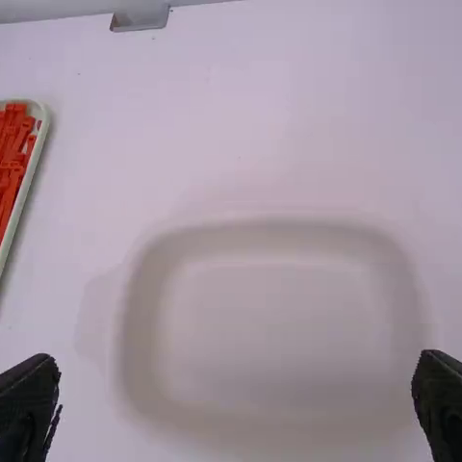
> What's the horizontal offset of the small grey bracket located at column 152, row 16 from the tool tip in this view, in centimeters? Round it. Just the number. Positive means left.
9
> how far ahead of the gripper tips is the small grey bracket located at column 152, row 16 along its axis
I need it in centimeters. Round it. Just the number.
40
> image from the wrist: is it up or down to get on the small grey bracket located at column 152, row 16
up
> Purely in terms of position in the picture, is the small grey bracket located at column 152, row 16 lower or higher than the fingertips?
higher
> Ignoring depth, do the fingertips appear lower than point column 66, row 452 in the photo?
no
